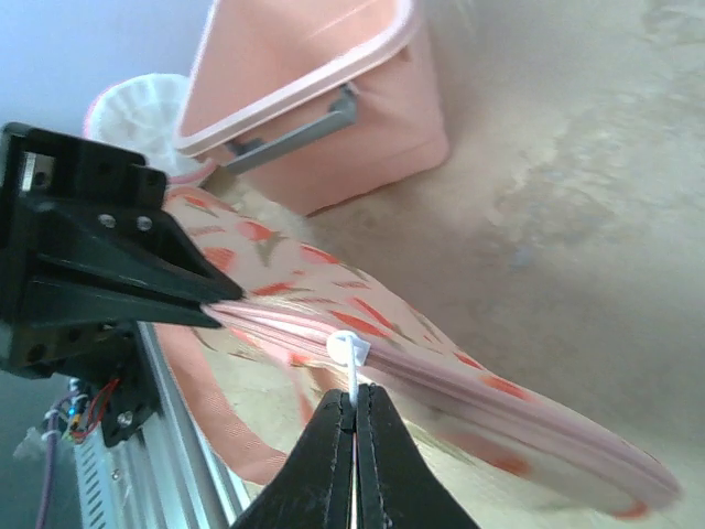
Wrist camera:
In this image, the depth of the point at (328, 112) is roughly 11.9 in.
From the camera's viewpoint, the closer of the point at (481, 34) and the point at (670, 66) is the point at (670, 66).
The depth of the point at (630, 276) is 10.5 in.
